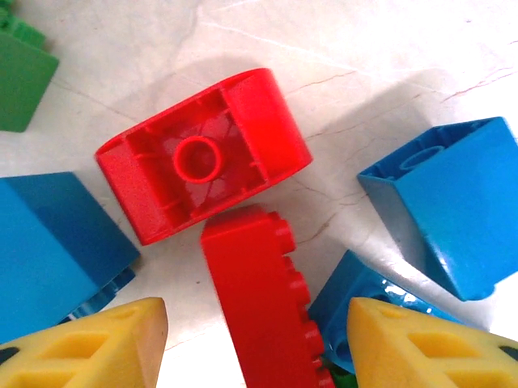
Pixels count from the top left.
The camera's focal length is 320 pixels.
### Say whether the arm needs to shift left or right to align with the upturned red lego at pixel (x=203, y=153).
left

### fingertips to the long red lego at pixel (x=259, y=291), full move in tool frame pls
0.1 centimeters to the right, 1.1 centimeters up and 0.2 centimeters back

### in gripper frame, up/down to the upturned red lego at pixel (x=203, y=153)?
4.1 centimeters up

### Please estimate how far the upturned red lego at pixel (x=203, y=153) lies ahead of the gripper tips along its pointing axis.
2.5 centimeters

